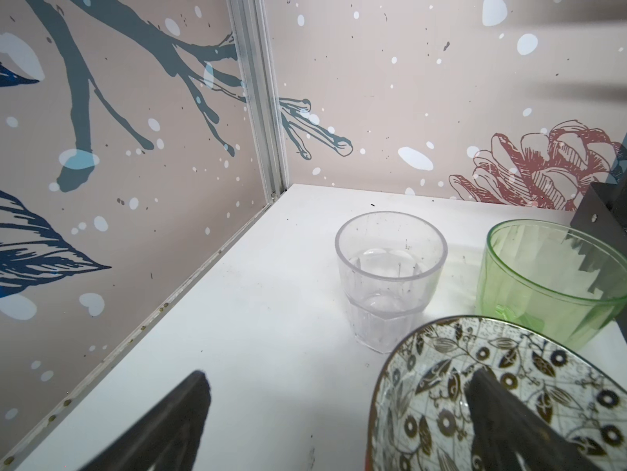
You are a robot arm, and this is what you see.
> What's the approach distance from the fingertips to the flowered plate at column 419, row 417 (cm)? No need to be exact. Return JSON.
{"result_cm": 2}
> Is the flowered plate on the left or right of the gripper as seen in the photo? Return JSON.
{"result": "right"}
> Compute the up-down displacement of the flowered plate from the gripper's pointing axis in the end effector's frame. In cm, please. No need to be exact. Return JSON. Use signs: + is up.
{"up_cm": -5}
